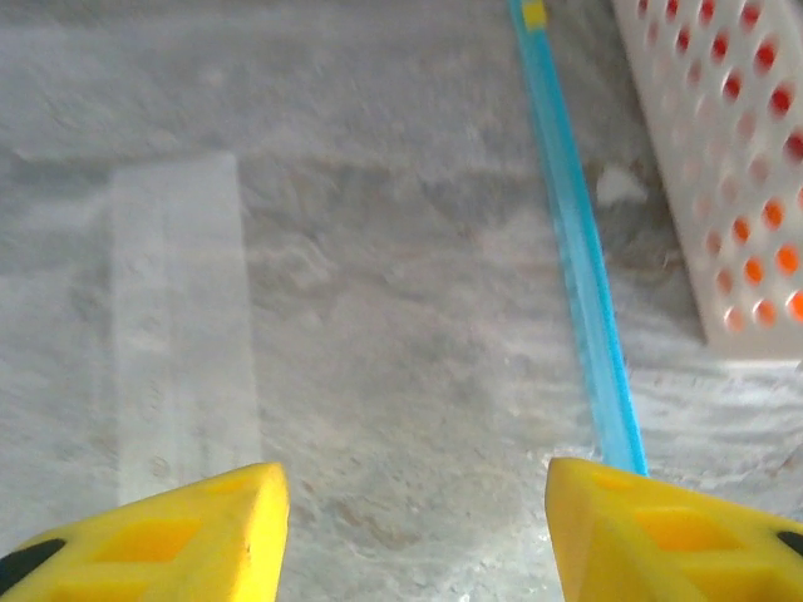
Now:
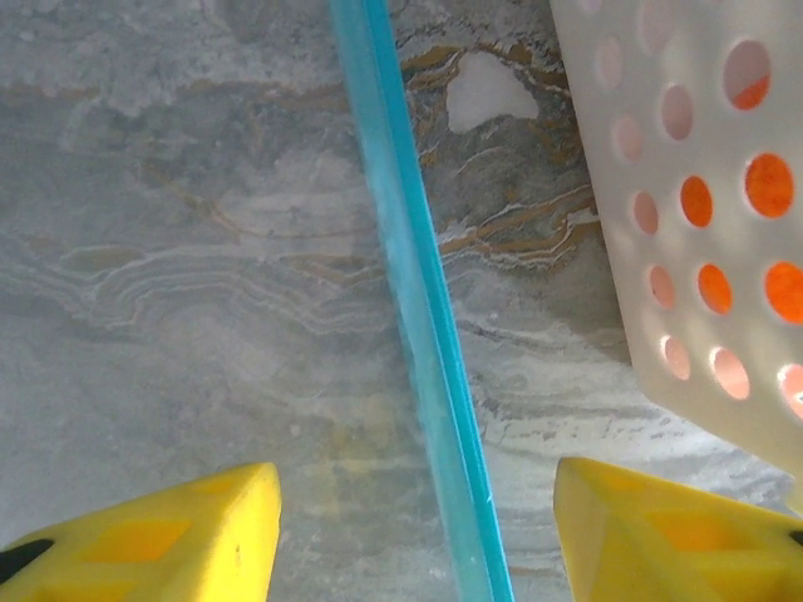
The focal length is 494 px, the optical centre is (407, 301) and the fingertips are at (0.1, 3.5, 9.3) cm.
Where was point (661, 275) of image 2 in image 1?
[724, 274]
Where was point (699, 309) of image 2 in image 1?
[746, 285]
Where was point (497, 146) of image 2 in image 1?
[624, 213]
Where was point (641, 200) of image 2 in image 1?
[710, 236]
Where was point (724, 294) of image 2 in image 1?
[758, 271]
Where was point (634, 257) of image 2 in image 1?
[707, 272]
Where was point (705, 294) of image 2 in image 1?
[748, 275]
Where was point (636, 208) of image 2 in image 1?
[707, 242]
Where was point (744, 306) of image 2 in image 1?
[768, 274]
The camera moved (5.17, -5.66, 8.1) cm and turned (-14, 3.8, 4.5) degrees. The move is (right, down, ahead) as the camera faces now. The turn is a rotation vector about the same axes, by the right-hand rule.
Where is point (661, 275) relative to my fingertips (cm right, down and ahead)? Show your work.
Same point in image 1: (724, 274)
Lens distortion: small
With the camera's turn undone = (724, 274) rotated by (14, -3.8, -4.5) degrees = (686, 128)
Parallax in y = 128 - 275 = -147 px
Pixels from centre = 128 - 301 = -173 px
Depth = (focal length * move down - pixels from centre * move ahead) / parallax = (494 * (-5.66) - (-173) * 8.1) / (-147) = (-2796.04 - (-1401.3)) / (-147) = -1394.74 / (-147) = 9.5 cm
Right of the camera = (x - centre x) * depth / focal length = (661 - 407) * 9.5 / 494 = 4.9 cm
Down from the camera = (y - centre y) * depth / focal length = (275 - 301) * 9.5 / 494 = -0.5 cm
Offset = (right, down, depth) - fingertips = (4.9, -0.5, 9.5) - (0.1, 3.5, 9.3) = (4.8, -4.0, 0.2) cm
Between the fingers? no
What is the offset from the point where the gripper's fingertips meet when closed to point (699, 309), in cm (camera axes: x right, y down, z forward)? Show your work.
Same point in image 1: (746, 285)
Lens distortion: small
With the camera's turn undone = (746, 285) rotated by (14, -3.8, -4.5) degrees = (706, 138)
Parallax in y = 138 - 309 = -171 px
Pixels from centre = 138 - 301 = -163 px
Depth = (focal length * move down - pixels from centre * move ahead) / parallax = (494 * (-5.66) - (-163) * 8.1) / (-171) = (-2796.04 - (-1320.3)) / (-171) = -1475.74 / (-171) = 8.6 cm
Right of the camera = (x - centre x) * depth / focal length = (699 - 407) * 8.6 / 494 = 5.1 cm
Down from the camera = (y - centre y) * depth / focal length = (309 - 301) * 8.6 / 494 = 0.1 cm
Offset = (right, down, depth) - fingertips = (5.1, 0.1, 8.6) - (0.1, 3.5, 9.3) = (5.0, -3.4, -0.7) cm
Between the fingers? no
